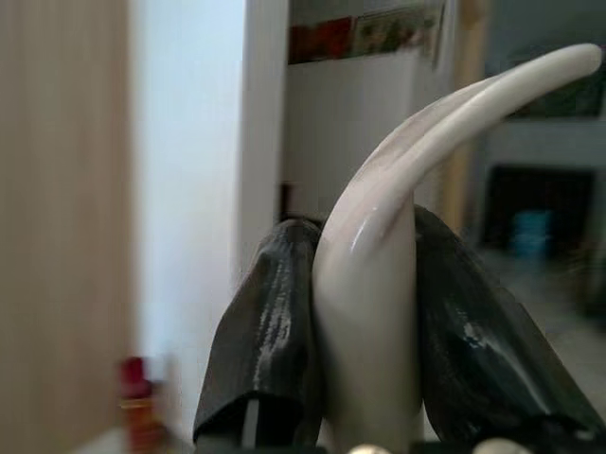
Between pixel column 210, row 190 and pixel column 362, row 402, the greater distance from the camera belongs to pixel column 210, row 190.
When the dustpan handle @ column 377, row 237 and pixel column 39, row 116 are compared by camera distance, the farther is pixel column 39, row 116.
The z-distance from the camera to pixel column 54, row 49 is 36.1 inches.
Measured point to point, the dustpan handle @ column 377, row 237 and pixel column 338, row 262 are 0.3 inches apart.
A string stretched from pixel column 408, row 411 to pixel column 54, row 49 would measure 44.8 inches.
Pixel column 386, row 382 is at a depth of 2.6 inches.
